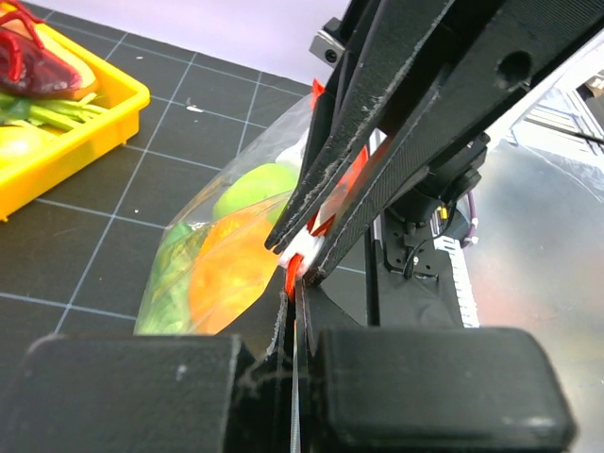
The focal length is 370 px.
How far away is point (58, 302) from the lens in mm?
326

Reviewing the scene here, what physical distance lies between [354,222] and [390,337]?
0.257ft

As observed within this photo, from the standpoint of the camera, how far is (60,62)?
41.0 cm

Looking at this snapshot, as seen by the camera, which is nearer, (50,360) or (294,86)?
(50,360)

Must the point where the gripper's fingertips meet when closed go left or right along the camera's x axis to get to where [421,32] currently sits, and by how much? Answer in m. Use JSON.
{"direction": "right", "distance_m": 0.035}

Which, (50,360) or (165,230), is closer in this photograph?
(50,360)

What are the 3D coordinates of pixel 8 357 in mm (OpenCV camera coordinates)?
(-236, 103, 293)

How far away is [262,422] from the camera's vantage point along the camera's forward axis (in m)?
0.06

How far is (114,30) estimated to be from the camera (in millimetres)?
573

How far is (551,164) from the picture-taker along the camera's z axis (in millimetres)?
708

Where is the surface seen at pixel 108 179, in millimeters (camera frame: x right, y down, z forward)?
(-219, -55, 413)

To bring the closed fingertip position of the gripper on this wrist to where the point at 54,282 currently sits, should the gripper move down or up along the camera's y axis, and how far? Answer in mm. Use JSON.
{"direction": "down", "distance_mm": 31}

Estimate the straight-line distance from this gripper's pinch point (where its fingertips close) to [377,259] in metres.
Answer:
0.32

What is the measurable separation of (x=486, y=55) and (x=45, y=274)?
1.256 feet

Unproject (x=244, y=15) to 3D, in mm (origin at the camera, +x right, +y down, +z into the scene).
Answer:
(-94, -344, 595)

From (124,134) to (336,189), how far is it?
398mm

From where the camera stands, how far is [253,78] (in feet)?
1.97

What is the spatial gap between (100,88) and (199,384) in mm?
502

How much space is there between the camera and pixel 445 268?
0.47m

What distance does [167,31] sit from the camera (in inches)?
23.78

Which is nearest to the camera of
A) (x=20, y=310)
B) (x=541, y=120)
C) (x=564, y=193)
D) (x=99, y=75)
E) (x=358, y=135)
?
(x=358, y=135)

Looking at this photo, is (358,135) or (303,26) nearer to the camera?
(358,135)

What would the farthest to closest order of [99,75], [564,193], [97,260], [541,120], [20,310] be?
1. [541,120]
2. [564,193]
3. [99,75]
4. [97,260]
5. [20,310]

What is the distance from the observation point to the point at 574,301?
50.7 cm

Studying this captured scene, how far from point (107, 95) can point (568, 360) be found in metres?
0.64

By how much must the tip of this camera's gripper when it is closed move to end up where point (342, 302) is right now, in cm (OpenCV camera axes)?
(4.6, 6.3, 25.7)
